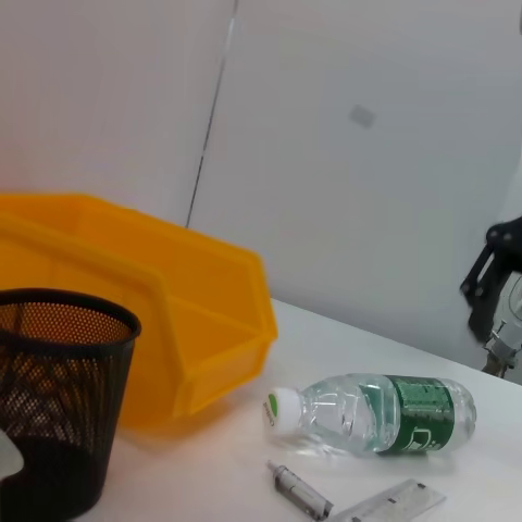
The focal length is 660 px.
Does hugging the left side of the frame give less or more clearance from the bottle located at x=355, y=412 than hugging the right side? More
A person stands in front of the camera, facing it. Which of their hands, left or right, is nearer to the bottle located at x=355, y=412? Left
